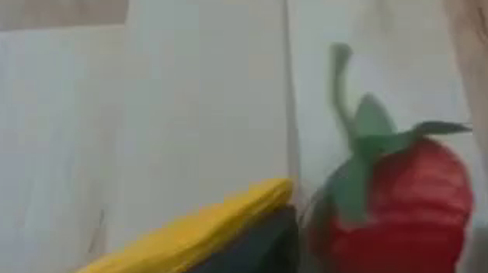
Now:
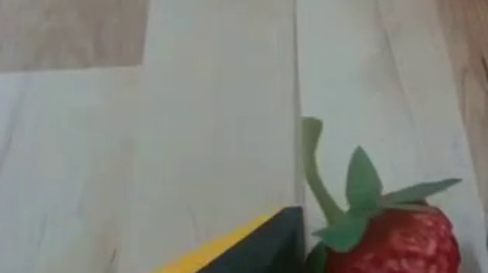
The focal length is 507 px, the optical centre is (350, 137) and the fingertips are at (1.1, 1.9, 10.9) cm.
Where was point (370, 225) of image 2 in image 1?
[376, 171]
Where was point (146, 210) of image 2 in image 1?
[134, 169]
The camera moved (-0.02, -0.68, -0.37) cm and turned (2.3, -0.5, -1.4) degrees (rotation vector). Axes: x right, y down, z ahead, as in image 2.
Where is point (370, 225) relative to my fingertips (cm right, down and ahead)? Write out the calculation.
In image 1: (376, 171)
Lens distortion: small
Corrected for the turn = (376, 171) rotated by (-2.3, 0.5, 1.4) degrees = (379, 192)
Shift in y = 192 − 225 = -33 px
Pixels from centre = 192 − 137 = 55 px
Depth = (focal length × move down − pixels from centre × move ahead) / shift = (507 × (-0.68) − 55 × (-0.37)) / (-33) = (-344.76 − (-20.35)) / (-33) = -324.41 / (-33) = 9.8 cm
Right of the camera = (x − centre x) × depth / focal length = (370 − 350) × 9.8 / 507 = 0.4 cm
Down from the camera = (y − centre y) × depth / focal length = (225 − 137) × 9.8 / 507 = 1.7 cm
Offset = (right, down, depth) − fingertips = (0.4, 1.7, 9.8) − (1.1, 1.9, 10.9) = (-0.7, -0.2, -1.1) cm
Between the fingers? yes
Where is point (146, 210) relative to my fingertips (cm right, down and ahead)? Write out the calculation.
In image 1: (134, 169)
Lens distortion: small
Corrected for the turn = (134, 169) rotated by (-2.3, 0.5, 1.4) degrees = (138, 184)
Shift in y = 184 − 210 = -26 px
Pixels from centre = 184 − 137 = 47 px
Depth = (focal length × move down − pixels from centre × move ahead) / shift = (507 × (-0.68) − 47 × (-0.37)) / (-26) = (-344.76 − (-17.39)) / (-26) = -327.37 / (-26) = 12.6 cm
Right of the camera = (x − centre x) × depth / focal length = (146 − 350) × 12.6 / 507 = -5.1 cm
Down from the camera = (y − centre y) × depth / focal length = (210 − 137) × 12.6 / 507 = 1.8 cm
Offset = (right, down, depth) − fingertips = (-5.1, 1.8, 12.6) − (1.1, 1.9, 10.9) = (-6.2, -0.1, 1.7) cm
Between the fingers? no
